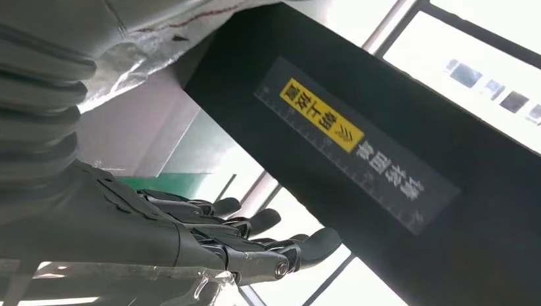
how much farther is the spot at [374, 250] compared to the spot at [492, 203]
0.034 m
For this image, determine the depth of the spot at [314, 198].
0.255 m
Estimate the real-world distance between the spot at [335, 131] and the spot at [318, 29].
0.100 m
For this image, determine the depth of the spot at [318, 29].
0.267 m
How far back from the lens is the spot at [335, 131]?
0.251 m
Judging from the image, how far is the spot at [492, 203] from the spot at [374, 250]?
0.088 m
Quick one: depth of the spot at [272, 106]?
0.284 m
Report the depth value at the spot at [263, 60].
0.293 m
